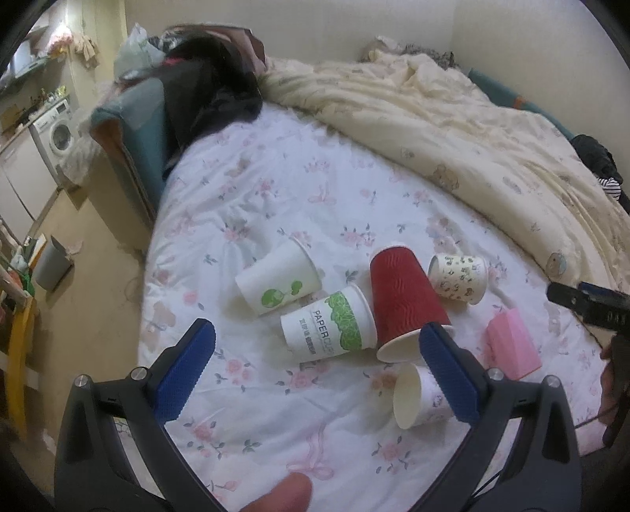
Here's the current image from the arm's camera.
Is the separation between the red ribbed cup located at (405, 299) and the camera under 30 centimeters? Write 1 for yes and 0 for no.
1
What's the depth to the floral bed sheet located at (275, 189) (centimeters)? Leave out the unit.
41.5
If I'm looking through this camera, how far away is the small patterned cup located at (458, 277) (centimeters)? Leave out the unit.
27.1
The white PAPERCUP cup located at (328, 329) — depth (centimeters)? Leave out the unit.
21.7
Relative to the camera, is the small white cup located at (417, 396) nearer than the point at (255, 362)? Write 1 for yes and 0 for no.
1
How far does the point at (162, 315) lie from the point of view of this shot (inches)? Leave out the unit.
9.7
